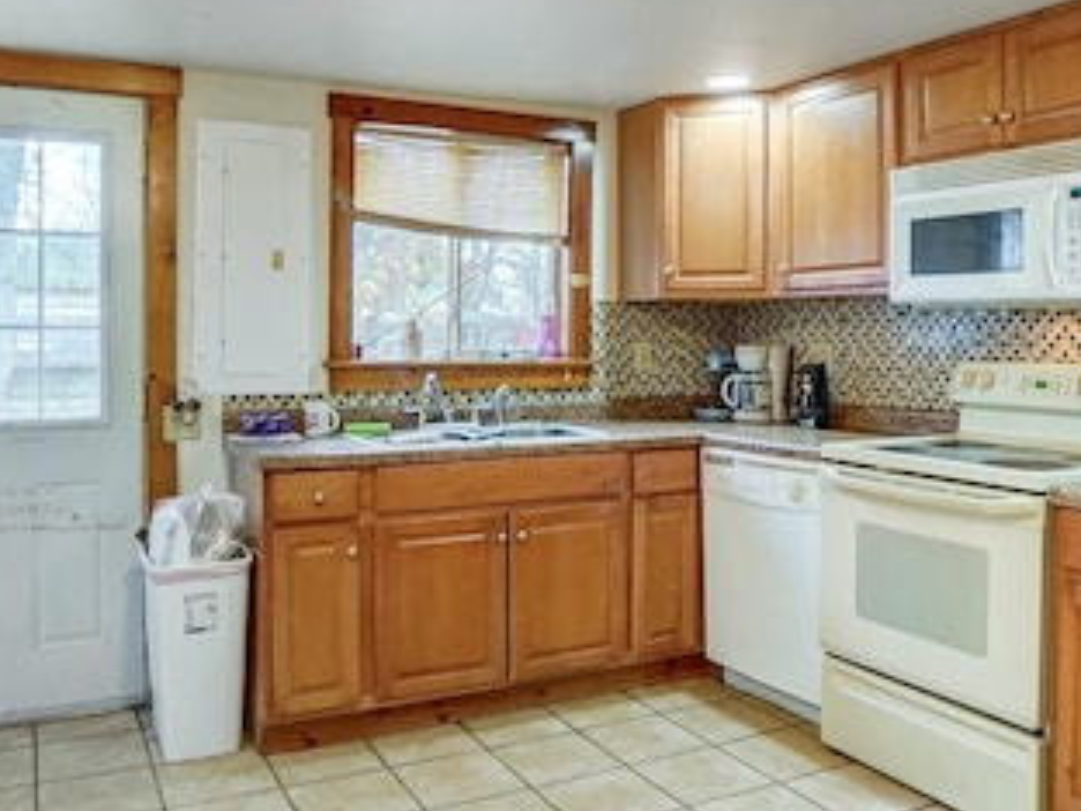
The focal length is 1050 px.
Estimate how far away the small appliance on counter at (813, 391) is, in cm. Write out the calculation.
Edges: (810, 361), (814, 429)
True size ≈ 25.3 cm
Size in pixels = √((814 − 810)² + (429 − 361)²) = 68 px
Distance = focal length × true size ÷ size in pixels = 1050 × 25.3 ÷ 68 = 390.7 cm
